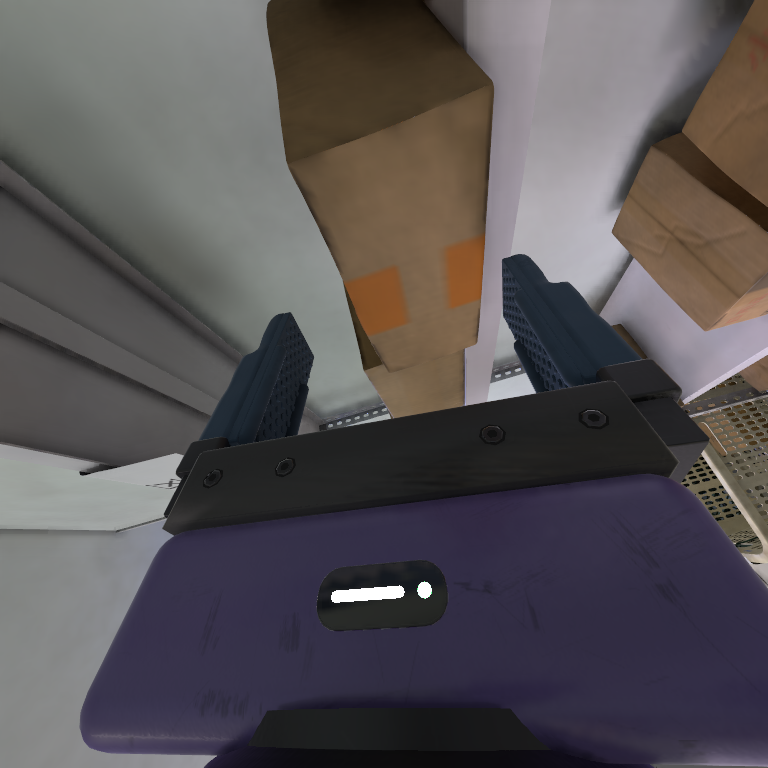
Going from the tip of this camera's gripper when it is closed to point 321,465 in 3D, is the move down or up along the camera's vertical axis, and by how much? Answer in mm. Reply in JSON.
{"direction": "down", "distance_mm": 50}

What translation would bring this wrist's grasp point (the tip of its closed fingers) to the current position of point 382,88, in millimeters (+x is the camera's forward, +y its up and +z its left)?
(-34, 74, 7)

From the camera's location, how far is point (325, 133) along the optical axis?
0.112 m

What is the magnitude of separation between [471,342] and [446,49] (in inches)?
6.17

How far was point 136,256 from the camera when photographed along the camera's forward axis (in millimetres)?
493

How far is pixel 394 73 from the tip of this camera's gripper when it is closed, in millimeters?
88

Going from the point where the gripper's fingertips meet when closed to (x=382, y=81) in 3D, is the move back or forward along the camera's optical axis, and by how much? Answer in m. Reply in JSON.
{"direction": "back", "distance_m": 0.032}

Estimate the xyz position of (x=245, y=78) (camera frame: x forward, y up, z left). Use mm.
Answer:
(348, 333, 151)

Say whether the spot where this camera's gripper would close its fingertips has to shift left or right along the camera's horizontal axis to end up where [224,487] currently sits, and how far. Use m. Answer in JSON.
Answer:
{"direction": "left", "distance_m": 0.041}

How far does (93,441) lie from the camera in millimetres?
378

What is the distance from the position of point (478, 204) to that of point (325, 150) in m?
0.067

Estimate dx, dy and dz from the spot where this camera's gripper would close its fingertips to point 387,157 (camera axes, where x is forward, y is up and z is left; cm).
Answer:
(-3.7, 4.7, 0.5)

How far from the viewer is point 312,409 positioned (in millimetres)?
1084

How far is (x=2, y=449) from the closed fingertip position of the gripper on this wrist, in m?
0.382

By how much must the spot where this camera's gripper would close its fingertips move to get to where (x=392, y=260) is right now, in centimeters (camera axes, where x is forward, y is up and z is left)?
(0.4, 2.6, 0.2)

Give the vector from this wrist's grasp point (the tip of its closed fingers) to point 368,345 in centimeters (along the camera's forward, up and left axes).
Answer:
(16.2, 0.4, 2.1)

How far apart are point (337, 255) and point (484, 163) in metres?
0.069

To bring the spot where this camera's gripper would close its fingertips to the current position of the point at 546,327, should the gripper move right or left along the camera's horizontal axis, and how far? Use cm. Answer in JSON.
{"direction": "right", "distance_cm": 4.2}

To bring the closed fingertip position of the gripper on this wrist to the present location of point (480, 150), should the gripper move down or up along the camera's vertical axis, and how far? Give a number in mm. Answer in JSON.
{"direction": "up", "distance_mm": 53}

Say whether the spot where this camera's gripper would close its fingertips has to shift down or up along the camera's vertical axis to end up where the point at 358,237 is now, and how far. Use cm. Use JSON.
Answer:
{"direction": "up", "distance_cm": 3.0}
